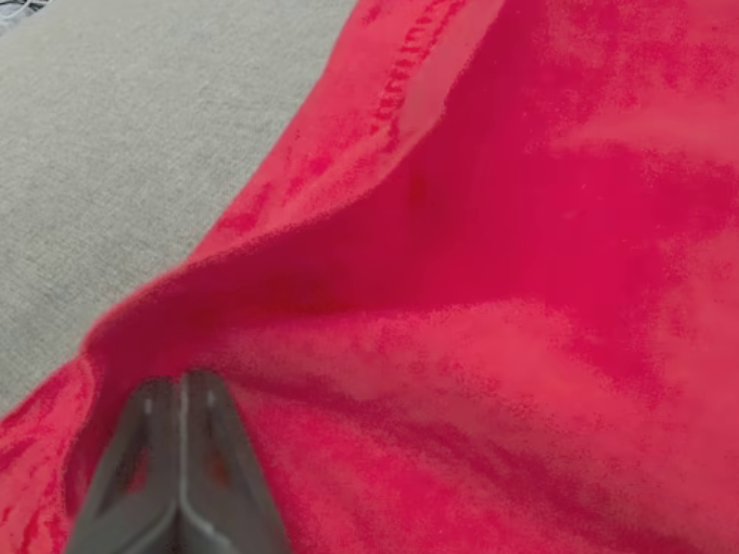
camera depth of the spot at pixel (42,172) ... 0.26 m
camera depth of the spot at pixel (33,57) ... 0.36 m
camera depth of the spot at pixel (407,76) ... 0.13 m
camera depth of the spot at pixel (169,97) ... 0.27 m
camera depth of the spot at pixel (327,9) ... 0.29 m
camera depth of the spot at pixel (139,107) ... 0.27 m
